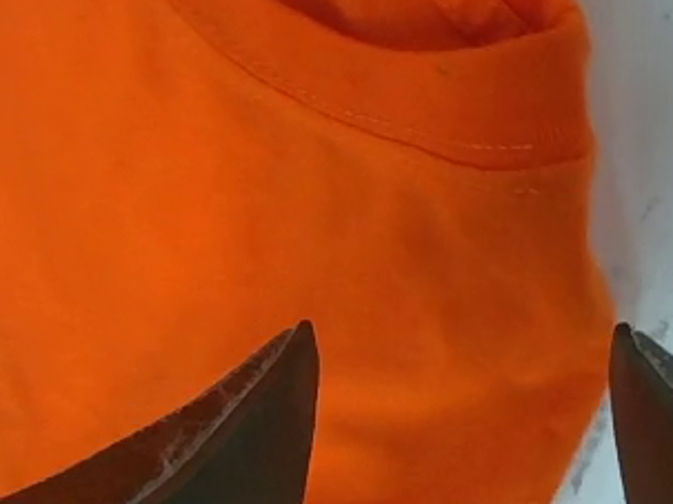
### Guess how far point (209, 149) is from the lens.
~7.7 inches.

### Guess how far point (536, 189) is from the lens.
~6.6 inches.

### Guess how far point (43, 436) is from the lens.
~9.5 inches.

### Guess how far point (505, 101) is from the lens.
~6.5 inches.

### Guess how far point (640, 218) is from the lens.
~6.5 inches.

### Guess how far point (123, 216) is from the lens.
~8.3 inches.

